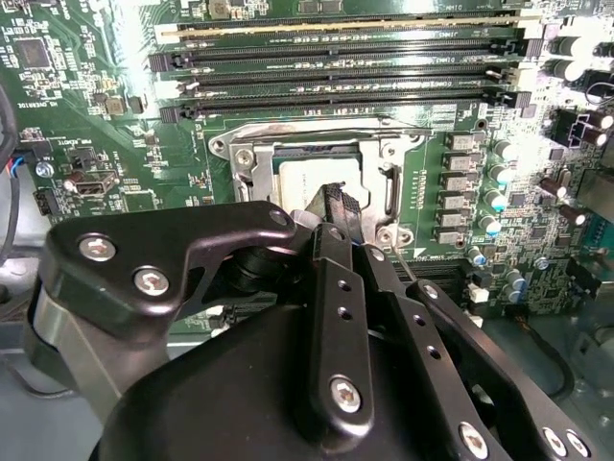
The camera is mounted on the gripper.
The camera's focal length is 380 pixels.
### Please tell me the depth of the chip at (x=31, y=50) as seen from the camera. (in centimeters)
Approximately 16.0 centimeters

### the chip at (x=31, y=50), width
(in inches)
Approximately 0.5 inches

